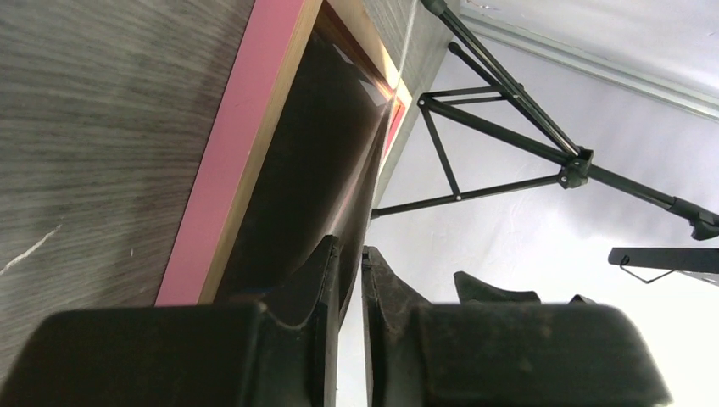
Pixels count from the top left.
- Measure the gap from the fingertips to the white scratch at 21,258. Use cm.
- 10.4 cm.
